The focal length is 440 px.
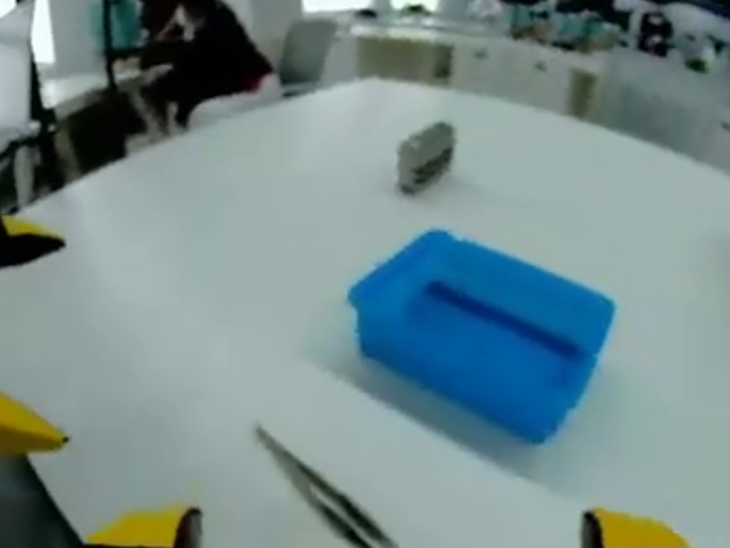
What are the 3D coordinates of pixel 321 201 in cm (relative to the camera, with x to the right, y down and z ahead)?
(-5.5, -9.0, 54.6)

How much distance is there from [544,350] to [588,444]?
9.2 cm

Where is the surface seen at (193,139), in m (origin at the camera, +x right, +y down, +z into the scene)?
(-0.334, -0.265, 0.793)

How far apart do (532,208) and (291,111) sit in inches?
23.55

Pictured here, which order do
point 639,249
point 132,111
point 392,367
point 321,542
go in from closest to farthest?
point 321,542, point 392,367, point 639,249, point 132,111

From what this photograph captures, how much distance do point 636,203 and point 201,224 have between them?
23.93 inches

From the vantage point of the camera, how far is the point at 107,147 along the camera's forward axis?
2.192m

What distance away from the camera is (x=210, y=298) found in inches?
15.40

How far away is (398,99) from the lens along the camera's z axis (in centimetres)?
101.0

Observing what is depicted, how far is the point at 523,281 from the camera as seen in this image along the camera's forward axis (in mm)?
343

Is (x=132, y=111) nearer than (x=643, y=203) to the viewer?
No

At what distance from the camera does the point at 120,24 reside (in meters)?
1.312

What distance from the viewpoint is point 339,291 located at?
15.65 inches

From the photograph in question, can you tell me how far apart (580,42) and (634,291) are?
16.115 ft

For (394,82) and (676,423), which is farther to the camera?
(394,82)

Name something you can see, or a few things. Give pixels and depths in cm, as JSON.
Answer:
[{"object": "blue container", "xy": [484, 323], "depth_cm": 35.9}]

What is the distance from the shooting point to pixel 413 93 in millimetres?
1071

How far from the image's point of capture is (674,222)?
0.536 m
